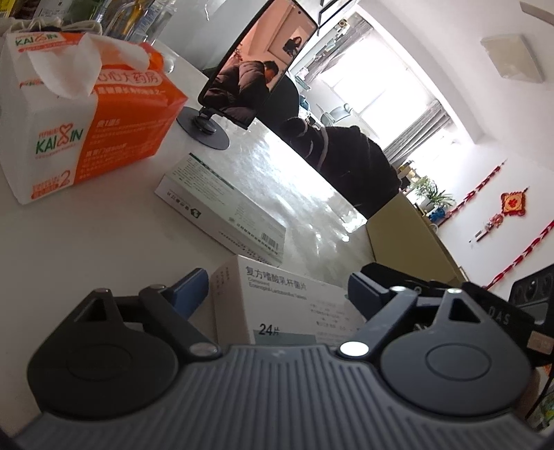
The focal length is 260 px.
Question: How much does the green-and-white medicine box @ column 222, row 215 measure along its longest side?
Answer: 11.1 cm

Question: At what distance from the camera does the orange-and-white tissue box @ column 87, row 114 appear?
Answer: 9.1 cm

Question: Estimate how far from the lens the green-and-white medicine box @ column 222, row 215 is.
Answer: 18.7 cm

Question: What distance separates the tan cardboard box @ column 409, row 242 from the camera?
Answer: 39.5 cm

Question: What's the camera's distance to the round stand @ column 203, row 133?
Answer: 29.7 cm

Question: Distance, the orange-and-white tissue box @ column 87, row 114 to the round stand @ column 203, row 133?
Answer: 21.3 cm

